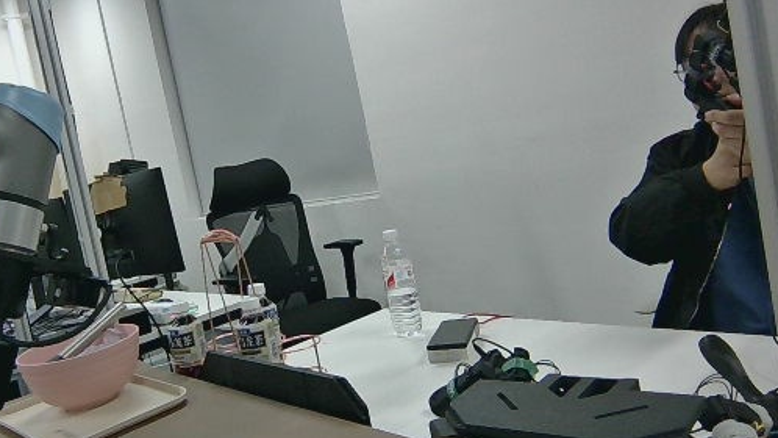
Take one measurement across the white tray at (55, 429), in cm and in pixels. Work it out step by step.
Physical size ≈ 27.1 cm
Opposite edges: (11, 431), (185, 398)
Apparent size = √((185 − 11)² + (431 − 398)²) = 177 px
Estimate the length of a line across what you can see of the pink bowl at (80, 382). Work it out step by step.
Physical size ≈ 16.7 cm
Opposite edges: (29, 387), (136, 357)
Apparent size = √((136 − 29)² + (387 − 357)²) = 111 px
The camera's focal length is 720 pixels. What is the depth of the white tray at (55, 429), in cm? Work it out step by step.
Depth = focal length × physical size ÷ apparent size = 720 × 27.1 ÷ 177 = 110.2 cm
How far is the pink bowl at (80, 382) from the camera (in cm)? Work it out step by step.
Depth = focal length × physical size ÷ apparent size = 720 × 16.7 ÷ 111 = 108.3 cm
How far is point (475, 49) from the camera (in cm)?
286.6
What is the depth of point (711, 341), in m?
0.934
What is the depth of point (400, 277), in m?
1.529
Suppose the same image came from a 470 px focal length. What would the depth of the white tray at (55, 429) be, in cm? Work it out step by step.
Depth = focal length × physical size ÷ apparent size = 470 × 27.1 ÷ 177 = 72.0 cm
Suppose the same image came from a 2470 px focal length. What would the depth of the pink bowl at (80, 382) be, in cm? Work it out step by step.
Depth = focal length × physical size ÷ apparent size = 2470 × 16.7 ÷ 111 = 371.6 cm
